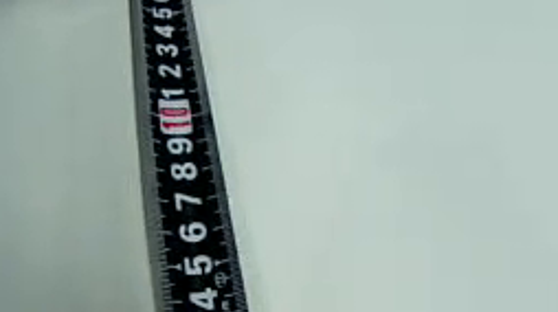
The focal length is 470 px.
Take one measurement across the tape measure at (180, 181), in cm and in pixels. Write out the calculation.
Physical size ≈ 2.3 cm
Edges: (145, 188), (221, 174)
Apparent size = √((221 - 145)² + (188 - 174)²) = 77 px
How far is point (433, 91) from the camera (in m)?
0.163
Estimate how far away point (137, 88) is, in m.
0.163
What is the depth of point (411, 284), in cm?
13.7
